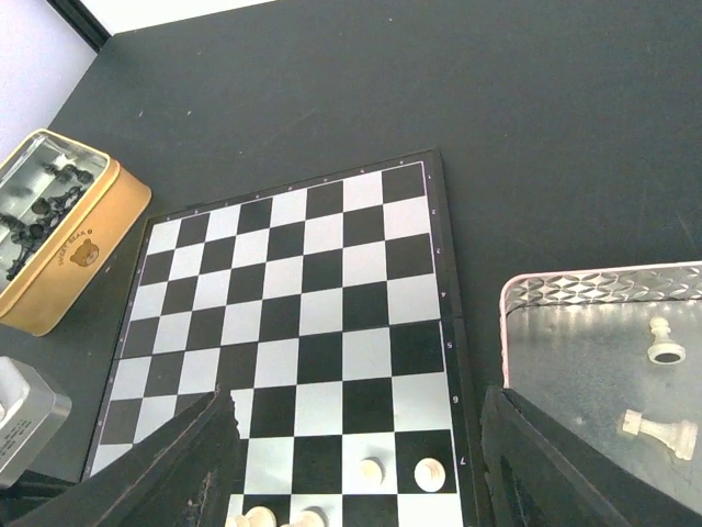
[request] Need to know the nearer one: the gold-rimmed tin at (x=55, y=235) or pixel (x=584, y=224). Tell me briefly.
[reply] Pretty sure it's pixel (x=584, y=224).
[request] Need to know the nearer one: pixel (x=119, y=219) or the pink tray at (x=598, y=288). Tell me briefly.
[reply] Pretty sure it's the pink tray at (x=598, y=288).
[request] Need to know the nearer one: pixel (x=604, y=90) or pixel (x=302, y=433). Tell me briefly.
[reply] Pretty sure it's pixel (x=302, y=433).
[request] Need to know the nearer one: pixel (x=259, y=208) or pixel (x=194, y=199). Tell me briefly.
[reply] Pretty sure it's pixel (x=259, y=208).
